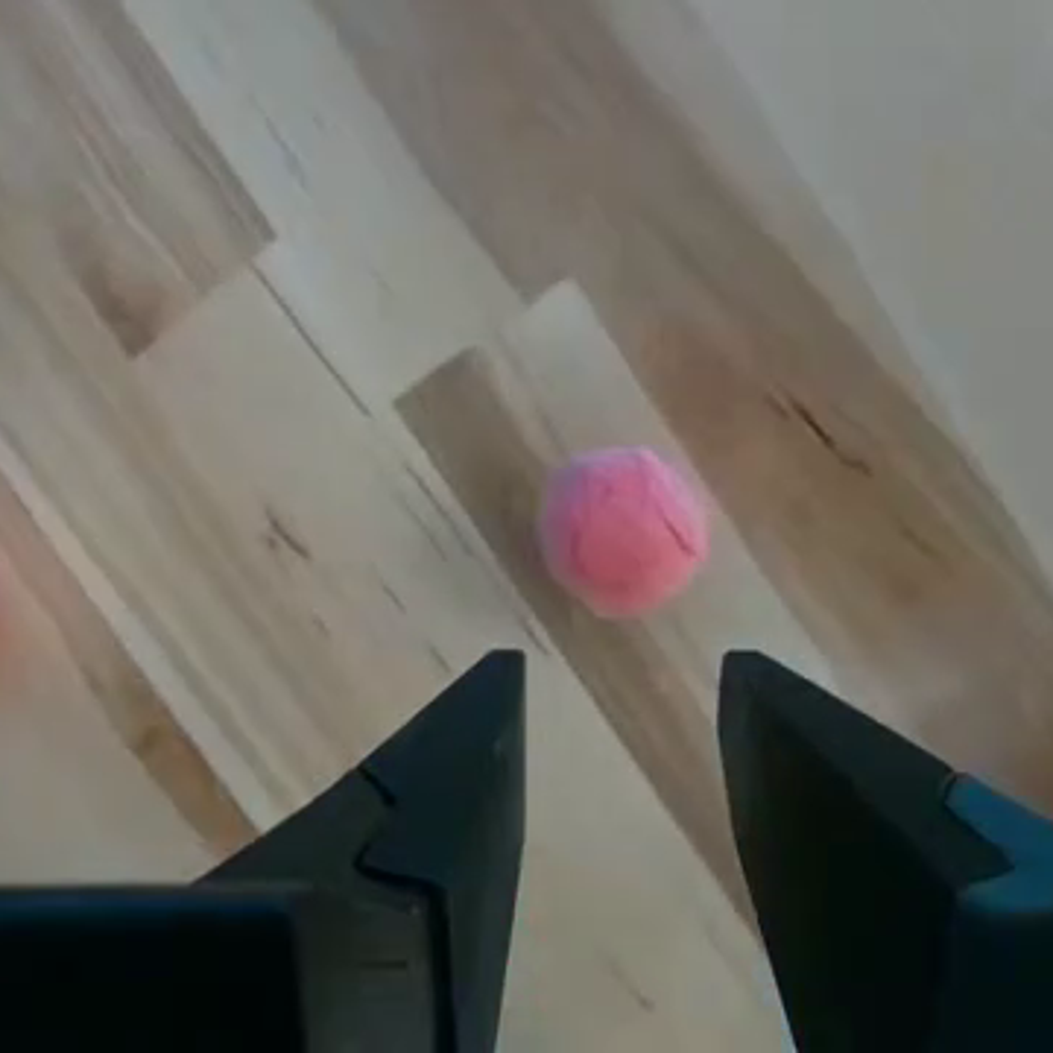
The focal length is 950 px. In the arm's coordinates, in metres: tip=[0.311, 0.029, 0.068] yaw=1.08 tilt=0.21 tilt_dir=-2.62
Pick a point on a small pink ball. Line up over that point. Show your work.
Small pink ball: at (618, 527)
Spot straight below the gripper: (678, 555)
Offset right in the picture ~ -0.012 m
Offset up in the picture ~ 0.005 m
Picture right, in the arm's axes = (cos(yaw), sin(yaw)) = (cos(1.08), sin(1.08)) = (0.471, 0.882)
Picture up, in the arm's axes = (-sin(yaw), cos(yaw)) = (-0.882, 0.471)
Move = offset right * picture right + offset up * picture up = -0.012 * (0.471, 0.882) + 0.005 * (-0.882, 0.471) = (-0.010, -0.008) m
Target = tip + move = (0.311, 0.029) + (-0.010, -0.008) = (0.301, 0.021) m
Length of the move = sqrt((-0.010)**2 + (-0.008)**2) = 0.013 m
Lined up before moving (within 0.02 m)? 0.013 < 0.02, so yes
